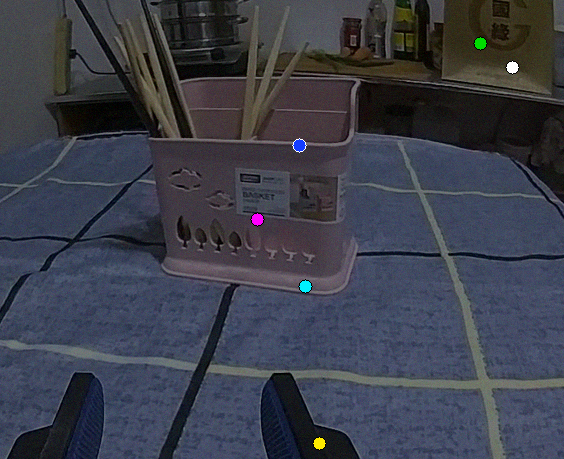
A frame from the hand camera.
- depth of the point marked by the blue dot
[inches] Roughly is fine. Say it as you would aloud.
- Thirteen inches
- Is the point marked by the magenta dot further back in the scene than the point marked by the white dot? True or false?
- False
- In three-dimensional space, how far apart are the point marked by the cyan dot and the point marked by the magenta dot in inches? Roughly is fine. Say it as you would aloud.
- Two inches
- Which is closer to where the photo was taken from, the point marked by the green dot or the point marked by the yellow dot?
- The point marked by the yellow dot
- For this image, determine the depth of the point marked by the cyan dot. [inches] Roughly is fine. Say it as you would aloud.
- Fourteen inches
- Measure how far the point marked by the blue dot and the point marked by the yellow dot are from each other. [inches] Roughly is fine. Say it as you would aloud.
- Ten inches
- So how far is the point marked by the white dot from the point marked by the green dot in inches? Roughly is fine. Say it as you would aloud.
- Four inches
